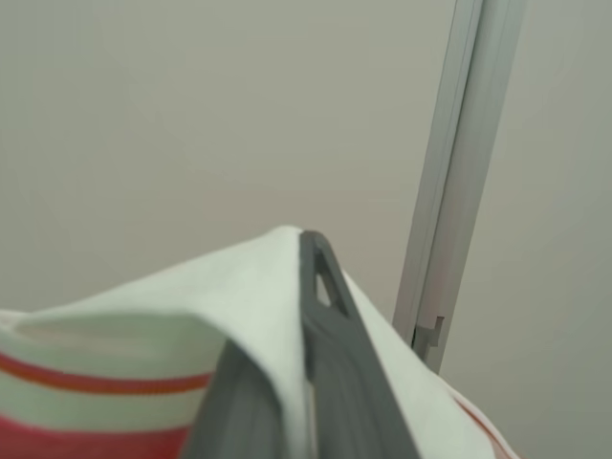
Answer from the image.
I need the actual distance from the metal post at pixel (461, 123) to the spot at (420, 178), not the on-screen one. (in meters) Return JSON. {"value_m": 0.06}
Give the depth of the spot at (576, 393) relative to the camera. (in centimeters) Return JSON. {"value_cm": 54}
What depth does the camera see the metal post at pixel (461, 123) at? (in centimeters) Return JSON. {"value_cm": 43}
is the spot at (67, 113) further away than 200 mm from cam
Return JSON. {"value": true}
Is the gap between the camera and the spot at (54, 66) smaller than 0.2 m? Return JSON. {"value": false}
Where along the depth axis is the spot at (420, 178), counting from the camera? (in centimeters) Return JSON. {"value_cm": 44}
